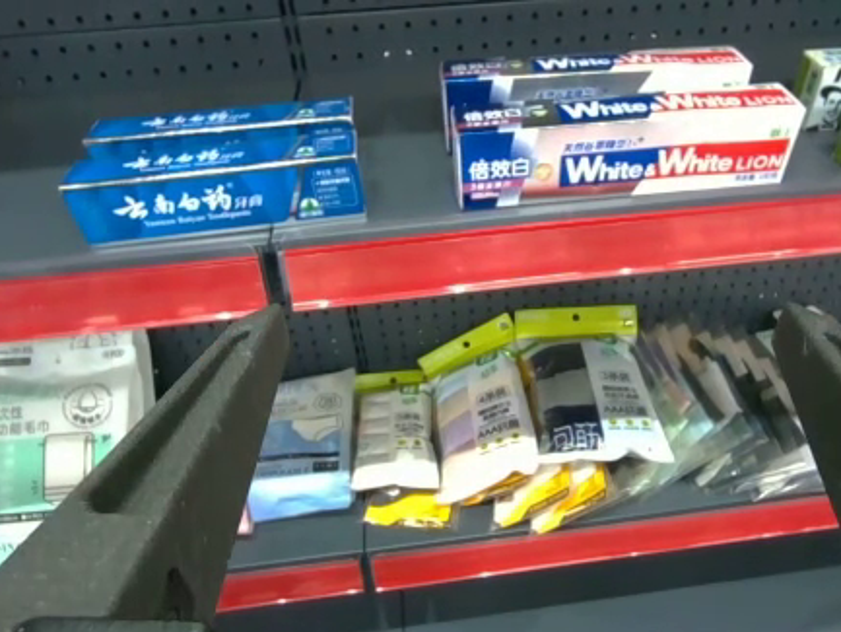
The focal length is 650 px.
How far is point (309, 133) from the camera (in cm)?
42.3
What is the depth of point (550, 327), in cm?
80.4
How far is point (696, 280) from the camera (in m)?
0.835
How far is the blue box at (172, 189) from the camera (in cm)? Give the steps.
True span ≈ 17.7 cm
Edges: (65, 199), (358, 172)
Span in pixels = sqrt((358 - 65)^2 + (199 - 172)^2) = 294 px
Distance from the camera = focal length * true span / span in pixels = 650 * 17.7 / 294 = 39.1 cm
